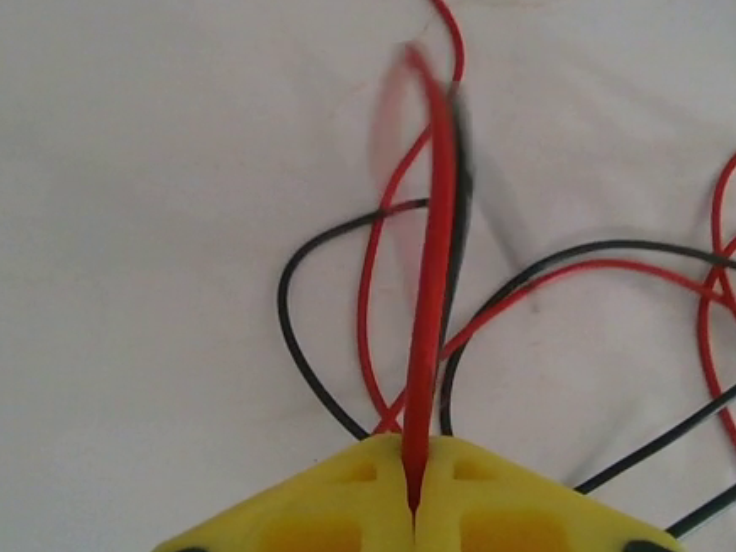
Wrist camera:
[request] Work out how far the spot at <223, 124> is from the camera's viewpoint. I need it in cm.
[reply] About 22.5 centimeters from the camera.
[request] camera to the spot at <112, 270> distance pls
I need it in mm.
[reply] Its depth is about 211 millimeters.
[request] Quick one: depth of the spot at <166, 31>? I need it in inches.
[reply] 9.1 inches, roughly.
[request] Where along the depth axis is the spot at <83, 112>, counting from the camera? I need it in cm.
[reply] Looks like 22.2 centimeters.
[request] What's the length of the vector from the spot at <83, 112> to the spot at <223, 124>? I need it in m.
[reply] Around 0.046 meters, point to point.
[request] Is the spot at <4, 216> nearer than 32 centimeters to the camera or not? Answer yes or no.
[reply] yes
